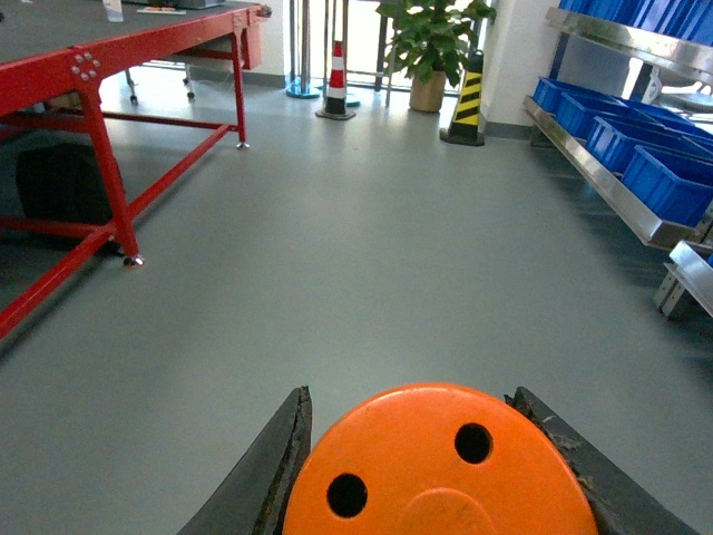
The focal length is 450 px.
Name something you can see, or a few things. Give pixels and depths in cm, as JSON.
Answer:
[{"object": "orange cap", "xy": [435, 469], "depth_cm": 6.6}]

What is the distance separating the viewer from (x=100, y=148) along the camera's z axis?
1514 mm

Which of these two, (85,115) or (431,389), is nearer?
(431,389)

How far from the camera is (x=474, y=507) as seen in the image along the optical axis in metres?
0.064

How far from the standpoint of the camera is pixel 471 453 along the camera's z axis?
0.229ft

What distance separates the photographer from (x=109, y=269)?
179.5 cm

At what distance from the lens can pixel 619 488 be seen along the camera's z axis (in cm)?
6.4

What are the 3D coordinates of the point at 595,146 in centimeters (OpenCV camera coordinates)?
(123.4, -69.1, 233.3)

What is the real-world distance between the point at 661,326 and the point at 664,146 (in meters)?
1.142

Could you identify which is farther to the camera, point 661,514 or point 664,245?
point 664,245

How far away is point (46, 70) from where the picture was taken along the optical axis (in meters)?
1.230

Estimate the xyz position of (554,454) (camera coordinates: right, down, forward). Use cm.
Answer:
(3.0, 2.8, 7.0)

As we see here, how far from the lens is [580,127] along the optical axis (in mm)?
2537

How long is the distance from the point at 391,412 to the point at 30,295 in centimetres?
168.4

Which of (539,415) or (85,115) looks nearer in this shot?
(539,415)

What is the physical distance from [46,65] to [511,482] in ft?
5.210

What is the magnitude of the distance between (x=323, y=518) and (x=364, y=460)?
1.0 cm

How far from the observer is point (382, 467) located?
6.6cm
